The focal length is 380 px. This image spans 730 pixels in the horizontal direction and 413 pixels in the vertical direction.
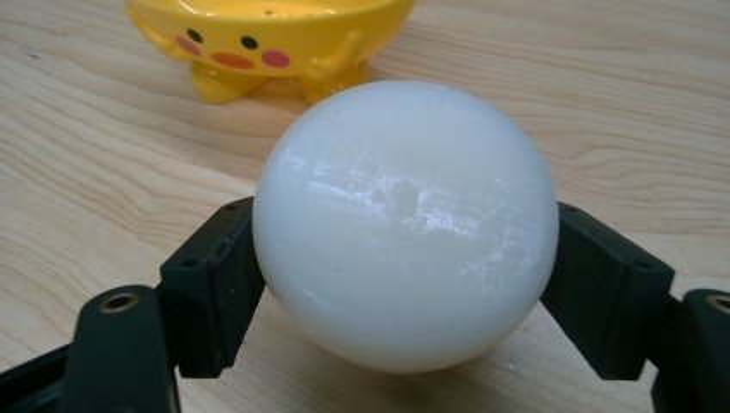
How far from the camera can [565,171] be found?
0.152 meters

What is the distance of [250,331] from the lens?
12.8 cm

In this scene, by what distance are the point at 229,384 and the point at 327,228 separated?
0.082 m

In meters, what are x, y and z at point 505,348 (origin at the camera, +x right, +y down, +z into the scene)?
(0.046, 0.046, 0.121)

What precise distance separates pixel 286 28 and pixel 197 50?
41 millimetres

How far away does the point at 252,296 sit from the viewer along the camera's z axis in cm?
8.4

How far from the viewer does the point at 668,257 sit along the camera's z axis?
0.434ft

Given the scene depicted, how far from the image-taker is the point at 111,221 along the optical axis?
0.153 meters

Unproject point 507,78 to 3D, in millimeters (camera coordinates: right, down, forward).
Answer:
(69, -61, 179)

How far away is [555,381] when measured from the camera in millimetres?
116

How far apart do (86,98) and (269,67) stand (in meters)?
0.116

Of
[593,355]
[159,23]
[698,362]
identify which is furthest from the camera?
[159,23]

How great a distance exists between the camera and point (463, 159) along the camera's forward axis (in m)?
0.073

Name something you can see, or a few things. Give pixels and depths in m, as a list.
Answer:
- yellow bowl [267,33]: 0.124 m
- white ball [405,224]: 0.069 m

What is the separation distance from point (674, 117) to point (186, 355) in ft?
0.668

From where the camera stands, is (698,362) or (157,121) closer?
(698,362)

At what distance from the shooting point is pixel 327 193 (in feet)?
0.234

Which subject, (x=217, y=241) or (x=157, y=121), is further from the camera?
(x=157, y=121)
